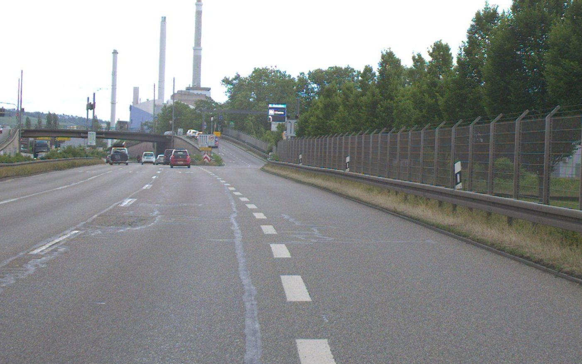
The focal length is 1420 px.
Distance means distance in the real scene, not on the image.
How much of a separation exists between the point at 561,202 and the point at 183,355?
49.9 ft

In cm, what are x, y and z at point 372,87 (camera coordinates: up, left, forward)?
(516, -451, 7796)

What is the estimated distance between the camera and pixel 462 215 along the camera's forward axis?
28926 millimetres

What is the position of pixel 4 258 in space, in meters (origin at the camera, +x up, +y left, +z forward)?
(-1.05, 3.98, 19.86)

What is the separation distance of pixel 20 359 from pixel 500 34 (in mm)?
37320

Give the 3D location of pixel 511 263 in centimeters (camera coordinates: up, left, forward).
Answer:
(-113, -310, 1992)

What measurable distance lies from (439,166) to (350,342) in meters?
28.2

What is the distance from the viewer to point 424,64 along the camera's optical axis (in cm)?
6251

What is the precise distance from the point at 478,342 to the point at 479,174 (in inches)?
855

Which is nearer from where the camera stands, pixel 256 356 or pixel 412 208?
pixel 256 356

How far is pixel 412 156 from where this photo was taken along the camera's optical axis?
4475 centimetres

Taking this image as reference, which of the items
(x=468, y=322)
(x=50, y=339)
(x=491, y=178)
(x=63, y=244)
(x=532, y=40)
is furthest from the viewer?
(x=532, y=40)

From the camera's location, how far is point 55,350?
1068 centimetres

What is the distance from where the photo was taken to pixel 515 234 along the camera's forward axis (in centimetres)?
2339

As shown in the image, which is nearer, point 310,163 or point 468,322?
point 468,322

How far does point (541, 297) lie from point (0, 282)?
606 centimetres

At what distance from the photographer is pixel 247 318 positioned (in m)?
13.1

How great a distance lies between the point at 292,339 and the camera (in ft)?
38.2

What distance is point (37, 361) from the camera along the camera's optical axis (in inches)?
399

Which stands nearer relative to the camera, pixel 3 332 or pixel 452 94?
pixel 3 332

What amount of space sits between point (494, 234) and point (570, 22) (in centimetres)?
1468

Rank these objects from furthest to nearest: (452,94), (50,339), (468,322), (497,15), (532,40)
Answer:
(452,94), (497,15), (532,40), (468,322), (50,339)

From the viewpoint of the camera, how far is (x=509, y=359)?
10.5 meters
